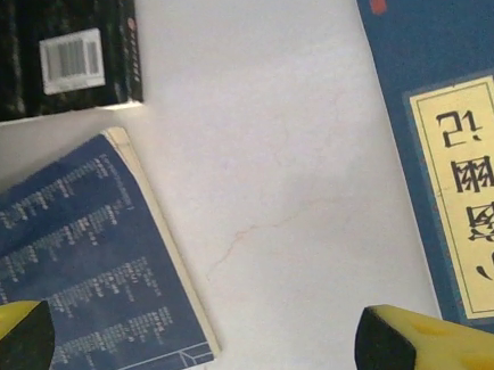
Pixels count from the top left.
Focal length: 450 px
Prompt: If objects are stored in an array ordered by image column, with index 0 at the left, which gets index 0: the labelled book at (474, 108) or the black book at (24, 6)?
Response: the black book

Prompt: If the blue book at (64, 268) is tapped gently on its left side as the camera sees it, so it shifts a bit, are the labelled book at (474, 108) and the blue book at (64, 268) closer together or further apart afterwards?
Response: closer together

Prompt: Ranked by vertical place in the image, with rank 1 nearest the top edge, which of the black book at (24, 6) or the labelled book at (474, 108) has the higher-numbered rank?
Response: the labelled book

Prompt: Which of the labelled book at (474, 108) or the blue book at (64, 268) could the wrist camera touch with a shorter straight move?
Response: the labelled book

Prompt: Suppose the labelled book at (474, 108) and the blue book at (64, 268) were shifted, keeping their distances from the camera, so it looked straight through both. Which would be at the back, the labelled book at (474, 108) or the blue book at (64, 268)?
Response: the blue book

